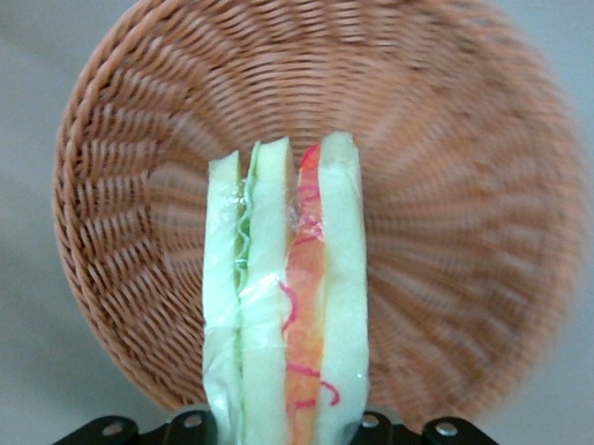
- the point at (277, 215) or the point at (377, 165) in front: point at (277, 215)
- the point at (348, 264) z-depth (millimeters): 119
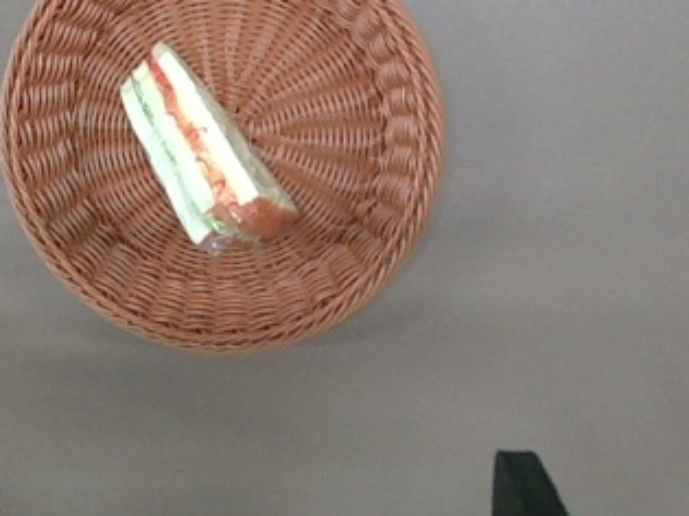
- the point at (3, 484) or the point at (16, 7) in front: point at (16, 7)
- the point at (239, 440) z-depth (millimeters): 664
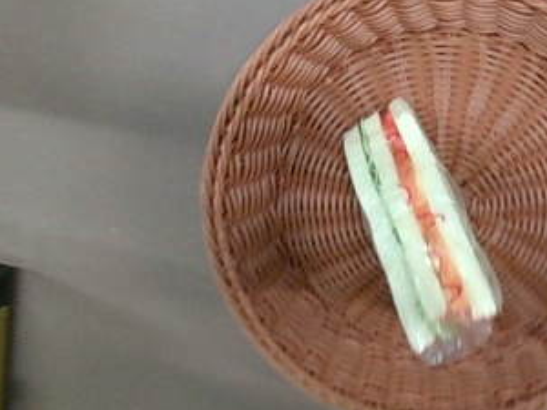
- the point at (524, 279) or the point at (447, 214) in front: point at (447, 214)
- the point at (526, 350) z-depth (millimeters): 452
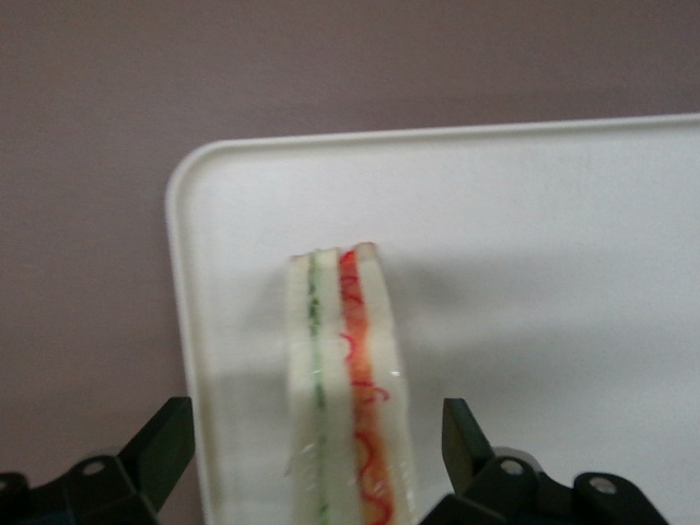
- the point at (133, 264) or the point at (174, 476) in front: point at (174, 476)
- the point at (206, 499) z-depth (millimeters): 242
